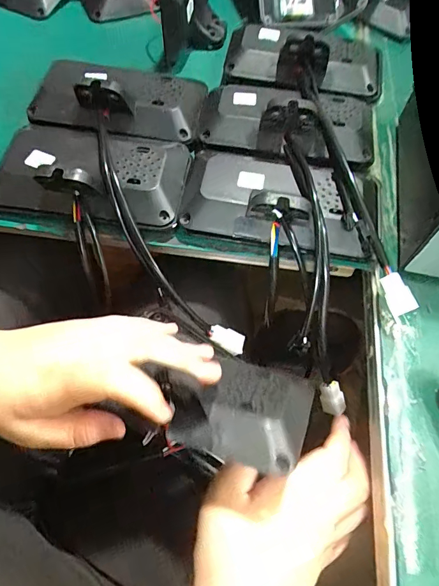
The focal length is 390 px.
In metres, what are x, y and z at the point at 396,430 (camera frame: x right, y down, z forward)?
(0.117, 0.091, 0.259)

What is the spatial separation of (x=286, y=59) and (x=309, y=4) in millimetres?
127

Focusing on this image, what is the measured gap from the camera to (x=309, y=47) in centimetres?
38.1

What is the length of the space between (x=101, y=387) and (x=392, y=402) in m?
0.19

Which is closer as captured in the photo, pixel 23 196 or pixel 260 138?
pixel 23 196

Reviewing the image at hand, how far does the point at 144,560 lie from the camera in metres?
0.30

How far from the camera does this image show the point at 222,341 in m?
0.34

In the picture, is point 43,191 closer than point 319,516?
No

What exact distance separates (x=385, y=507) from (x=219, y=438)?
0.12 metres

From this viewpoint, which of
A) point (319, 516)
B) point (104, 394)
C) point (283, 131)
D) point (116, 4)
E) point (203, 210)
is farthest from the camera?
point (116, 4)

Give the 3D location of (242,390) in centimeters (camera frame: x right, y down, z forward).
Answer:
(1.5, 6.2, 24.8)

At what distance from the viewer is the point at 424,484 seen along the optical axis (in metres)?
0.24

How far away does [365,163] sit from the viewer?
0.35 meters

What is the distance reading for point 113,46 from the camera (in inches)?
20.91

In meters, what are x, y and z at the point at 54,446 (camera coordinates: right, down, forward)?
(-0.096, 0.089, 0.228)

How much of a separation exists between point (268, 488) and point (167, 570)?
123mm

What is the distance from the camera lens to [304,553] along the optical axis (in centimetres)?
25.3

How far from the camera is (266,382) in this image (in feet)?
0.85

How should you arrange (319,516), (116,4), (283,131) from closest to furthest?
(319,516), (283,131), (116,4)

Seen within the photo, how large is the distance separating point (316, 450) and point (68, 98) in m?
0.36

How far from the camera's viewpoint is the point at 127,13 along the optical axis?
1.547ft

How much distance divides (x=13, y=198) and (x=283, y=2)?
0.38 m

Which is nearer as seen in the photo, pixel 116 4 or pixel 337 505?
pixel 337 505
